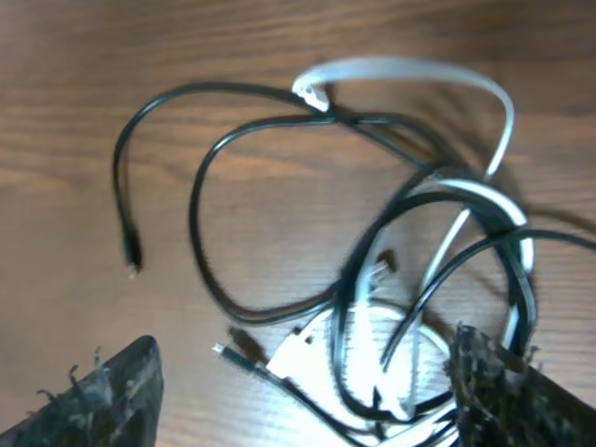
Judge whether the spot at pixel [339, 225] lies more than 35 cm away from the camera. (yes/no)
No

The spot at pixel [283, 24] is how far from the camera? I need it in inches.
10 in

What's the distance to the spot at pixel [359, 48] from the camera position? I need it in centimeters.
23 cm

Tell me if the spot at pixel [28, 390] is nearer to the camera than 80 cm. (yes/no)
Yes

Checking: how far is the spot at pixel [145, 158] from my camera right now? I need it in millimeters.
284 mm

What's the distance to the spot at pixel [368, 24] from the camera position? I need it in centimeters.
23 cm

